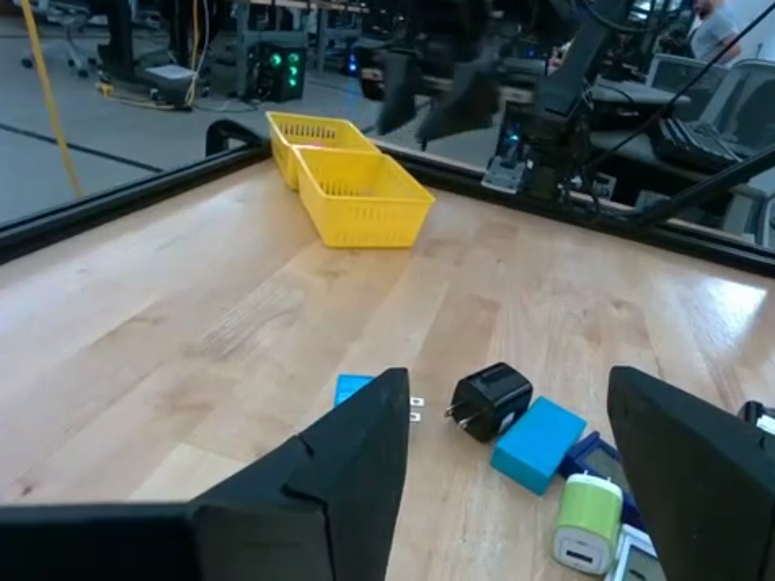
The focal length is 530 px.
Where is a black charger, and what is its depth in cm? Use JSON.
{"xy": [495, 390], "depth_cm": 31.5}
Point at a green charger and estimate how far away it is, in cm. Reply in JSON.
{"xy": [593, 498], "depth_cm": 25.8}
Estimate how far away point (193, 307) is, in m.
0.378
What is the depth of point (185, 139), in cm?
342.2
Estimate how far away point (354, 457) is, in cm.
6.9
